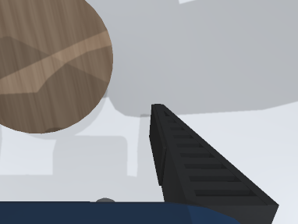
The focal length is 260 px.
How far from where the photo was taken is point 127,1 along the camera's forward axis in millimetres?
127

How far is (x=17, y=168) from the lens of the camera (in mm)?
125

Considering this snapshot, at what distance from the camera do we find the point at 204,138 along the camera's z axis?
14.4 centimetres

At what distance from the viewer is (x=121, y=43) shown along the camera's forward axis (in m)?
0.129

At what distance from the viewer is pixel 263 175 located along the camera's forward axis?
0.153 m

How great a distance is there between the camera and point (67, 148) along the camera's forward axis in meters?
0.129

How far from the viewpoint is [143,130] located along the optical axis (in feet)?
0.448

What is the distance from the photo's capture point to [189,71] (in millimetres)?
138

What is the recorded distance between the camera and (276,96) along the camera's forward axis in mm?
150
